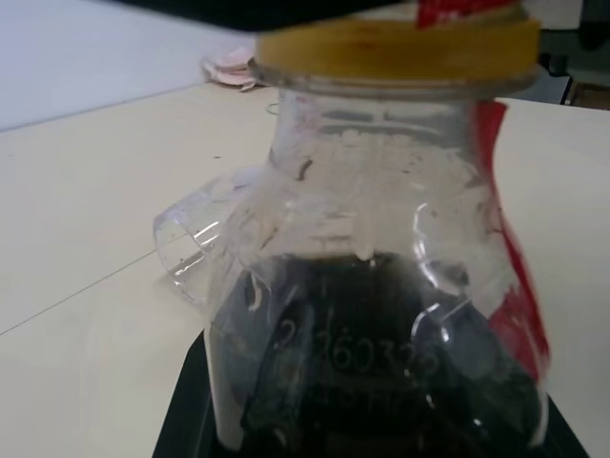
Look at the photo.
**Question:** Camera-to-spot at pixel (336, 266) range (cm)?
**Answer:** 15.8 cm

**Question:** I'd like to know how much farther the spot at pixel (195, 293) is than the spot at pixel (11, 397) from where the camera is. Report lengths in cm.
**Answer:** 5.7 cm

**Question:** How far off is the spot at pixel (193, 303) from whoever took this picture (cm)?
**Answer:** 22.1 cm

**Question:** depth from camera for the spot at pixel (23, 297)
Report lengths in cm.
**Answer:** 22.6 cm

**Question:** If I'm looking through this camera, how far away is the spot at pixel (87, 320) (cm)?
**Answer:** 21.2 cm

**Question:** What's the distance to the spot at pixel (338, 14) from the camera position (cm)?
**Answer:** 9.8 cm

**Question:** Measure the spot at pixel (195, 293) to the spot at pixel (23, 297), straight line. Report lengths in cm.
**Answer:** 10.6 cm

